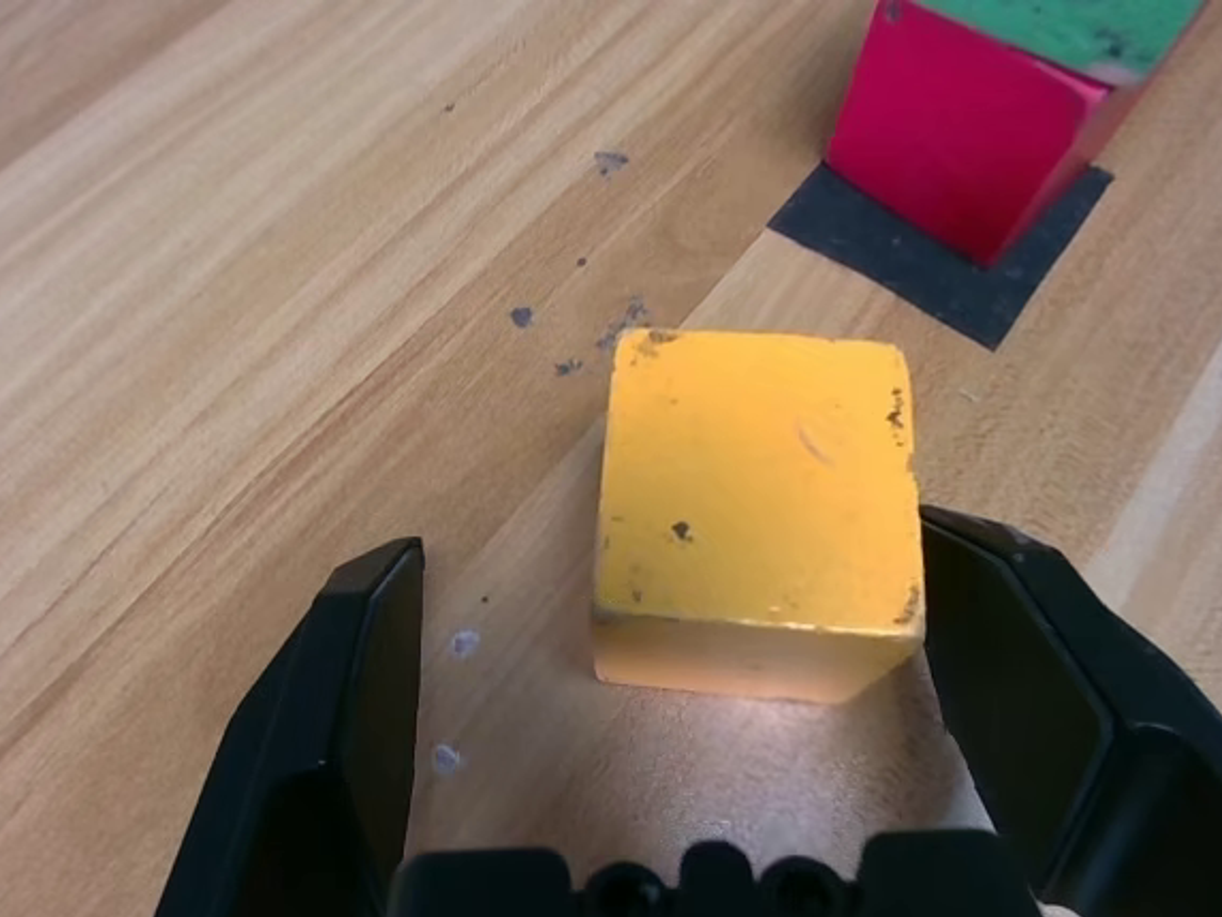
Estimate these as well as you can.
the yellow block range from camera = 0.099 m
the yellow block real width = 0.037 m
